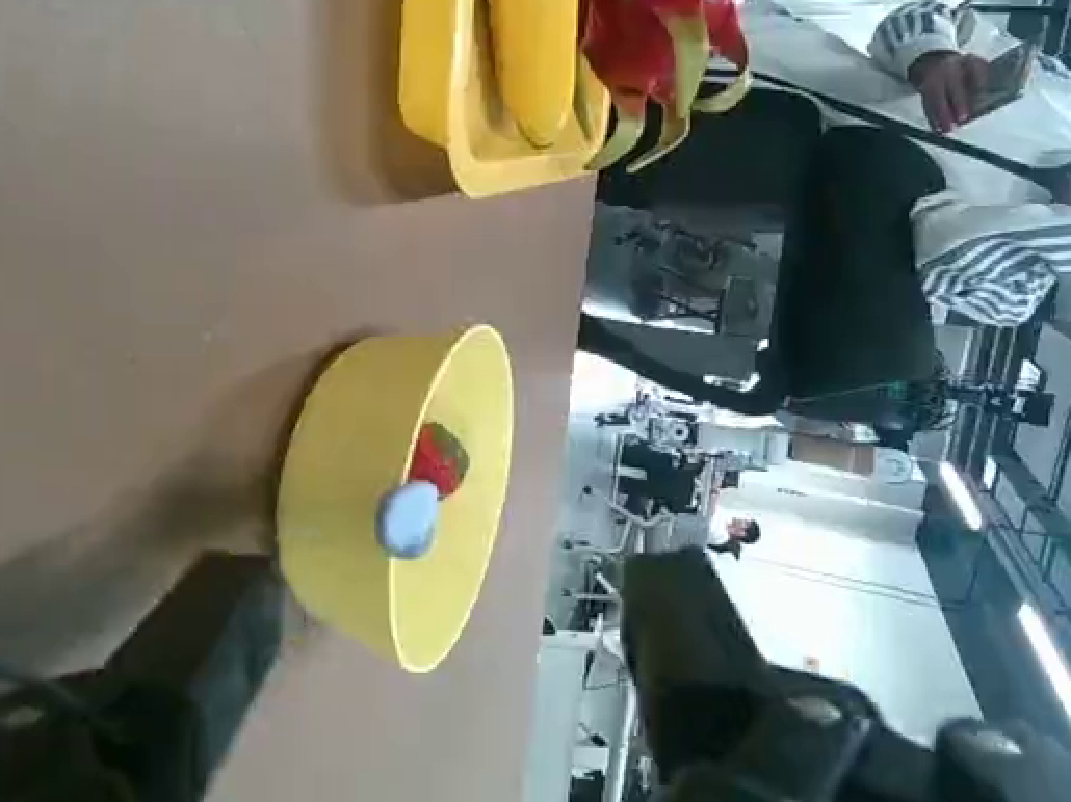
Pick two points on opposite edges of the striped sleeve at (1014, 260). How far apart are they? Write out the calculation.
True size ~ 16.7 cm
Edge pixels: (1008, 324), (1021, 204)
Size in pixels = sqrt((1021 - 1008)**2 + (324 - 204)**2) = 121 px
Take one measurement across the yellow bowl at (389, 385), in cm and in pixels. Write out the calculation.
True size ~ 9.6 cm
Edge pixels: (356, 639), (427, 337)
Size in pixels = sqrt((427 - 356)**2 + (639 - 337)**2) = 310 px
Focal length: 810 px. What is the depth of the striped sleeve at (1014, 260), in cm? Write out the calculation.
Distance = focal length * true size / size in pixels = 810 * 16.7 / 121 = 111.8 cm
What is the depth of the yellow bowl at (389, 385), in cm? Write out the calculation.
Distance = focal length * true size / size in pixels = 810 * 9.6 / 310 = 25.1 cm
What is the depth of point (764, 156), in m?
1.159
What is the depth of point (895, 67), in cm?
117.0
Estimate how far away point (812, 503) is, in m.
6.509
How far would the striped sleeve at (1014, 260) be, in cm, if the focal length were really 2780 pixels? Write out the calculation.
Distance = focal length * true size / size in pixels = 2780 * 16.7 / 121 = 383.7 cm
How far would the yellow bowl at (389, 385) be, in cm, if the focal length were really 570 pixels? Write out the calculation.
Distance = focal length * true size / size in pixels = 570 * 9.6 / 310 = 17.7 cm
